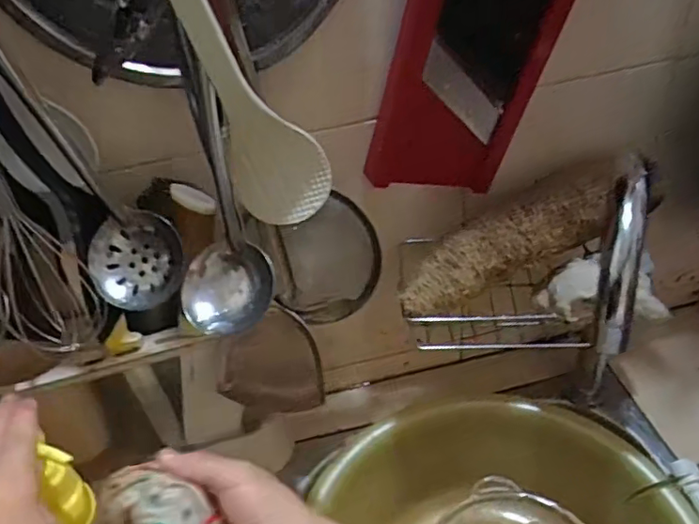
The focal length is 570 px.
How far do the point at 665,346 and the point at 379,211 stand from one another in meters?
0.395

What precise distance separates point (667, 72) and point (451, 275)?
29.2 centimetres

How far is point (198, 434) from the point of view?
567 mm

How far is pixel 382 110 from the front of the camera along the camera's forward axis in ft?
1.539

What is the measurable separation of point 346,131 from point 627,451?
436 mm

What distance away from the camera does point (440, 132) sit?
464mm

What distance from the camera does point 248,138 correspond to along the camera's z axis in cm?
39.9

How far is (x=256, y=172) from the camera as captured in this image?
15.89 inches

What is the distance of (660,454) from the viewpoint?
0.595 m

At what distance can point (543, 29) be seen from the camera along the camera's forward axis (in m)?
0.417

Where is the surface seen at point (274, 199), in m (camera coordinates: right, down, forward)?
(-0.053, -0.044, 0.406)

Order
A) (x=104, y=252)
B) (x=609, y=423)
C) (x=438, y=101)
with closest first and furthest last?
(x=104, y=252) < (x=438, y=101) < (x=609, y=423)

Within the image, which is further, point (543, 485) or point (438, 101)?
point (543, 485)

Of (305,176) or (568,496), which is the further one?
(568,496)

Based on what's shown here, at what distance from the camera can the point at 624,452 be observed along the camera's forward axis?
592mm

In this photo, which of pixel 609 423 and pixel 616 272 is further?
pixel 609 423

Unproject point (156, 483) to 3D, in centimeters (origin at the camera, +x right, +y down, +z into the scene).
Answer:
(-12.6, 14.5, 37.3)

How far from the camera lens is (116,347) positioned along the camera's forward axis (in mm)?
475

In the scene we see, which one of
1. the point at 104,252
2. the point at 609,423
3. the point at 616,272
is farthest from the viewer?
the point at 609,423

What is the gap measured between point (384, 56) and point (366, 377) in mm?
382

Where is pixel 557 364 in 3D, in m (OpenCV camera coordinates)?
(0.224, 0.111, 0.614)

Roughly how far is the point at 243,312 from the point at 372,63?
0.754 ft

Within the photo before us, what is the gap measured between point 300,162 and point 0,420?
26.3cm
